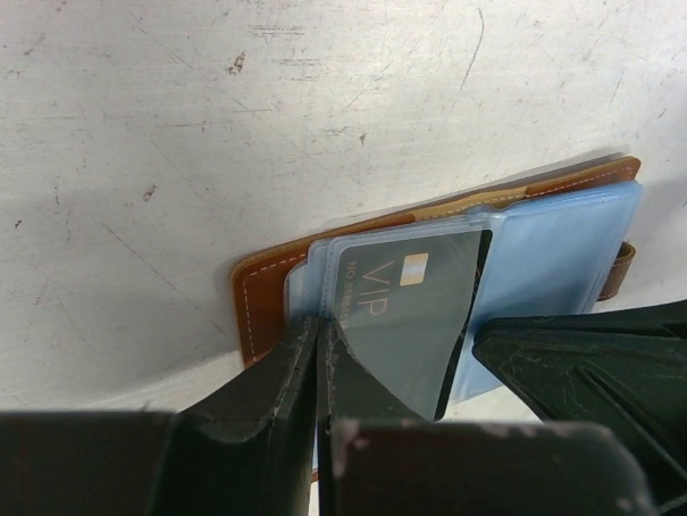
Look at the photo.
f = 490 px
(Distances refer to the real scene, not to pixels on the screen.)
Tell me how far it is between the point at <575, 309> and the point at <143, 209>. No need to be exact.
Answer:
approx. 17 cm
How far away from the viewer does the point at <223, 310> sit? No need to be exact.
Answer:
approx. 14 cm
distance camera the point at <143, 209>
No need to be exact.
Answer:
approx. 11 cm
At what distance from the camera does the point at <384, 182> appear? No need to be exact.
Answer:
approx. 14 cm
